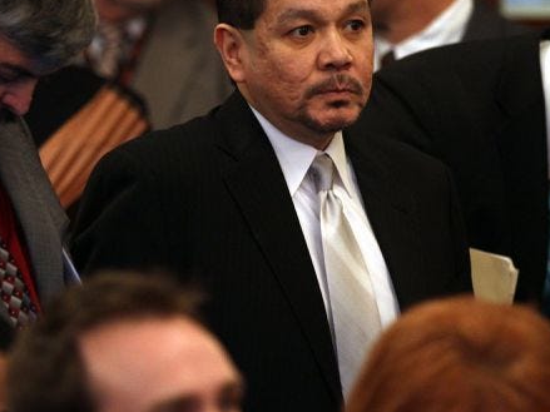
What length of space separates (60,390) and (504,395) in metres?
0.59

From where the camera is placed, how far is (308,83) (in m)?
8.35

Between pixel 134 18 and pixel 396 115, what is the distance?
3286mm

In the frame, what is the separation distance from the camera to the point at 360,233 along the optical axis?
843 cm

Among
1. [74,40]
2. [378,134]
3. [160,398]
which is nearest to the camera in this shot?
[160,398]

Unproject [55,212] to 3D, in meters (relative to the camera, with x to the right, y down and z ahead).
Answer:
(-0.41, 0.01, 8.48)

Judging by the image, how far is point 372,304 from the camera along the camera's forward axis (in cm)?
826

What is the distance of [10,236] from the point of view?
823cm

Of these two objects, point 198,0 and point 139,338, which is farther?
point 198,0

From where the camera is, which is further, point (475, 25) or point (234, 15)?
point (475, 25)

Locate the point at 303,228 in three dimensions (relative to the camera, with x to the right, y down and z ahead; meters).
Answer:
(0.05, 0.04, 8.37)

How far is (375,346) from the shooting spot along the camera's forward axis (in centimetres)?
608

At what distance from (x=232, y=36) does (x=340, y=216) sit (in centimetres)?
43

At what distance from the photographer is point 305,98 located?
8366 mm

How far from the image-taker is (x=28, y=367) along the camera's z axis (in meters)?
5.97

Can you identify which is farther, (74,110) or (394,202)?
(74,110)

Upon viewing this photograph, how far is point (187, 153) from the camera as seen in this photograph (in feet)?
27.3

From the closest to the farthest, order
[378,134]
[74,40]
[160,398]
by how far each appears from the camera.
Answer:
[160,398] < [74,40] < [378,134]

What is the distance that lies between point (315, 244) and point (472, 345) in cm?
237

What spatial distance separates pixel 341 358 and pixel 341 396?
102 mm

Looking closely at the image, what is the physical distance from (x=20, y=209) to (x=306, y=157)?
0.57 m

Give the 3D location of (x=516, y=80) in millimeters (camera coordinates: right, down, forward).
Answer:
(538, -279, 9964)

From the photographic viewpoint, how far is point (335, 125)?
836 cm
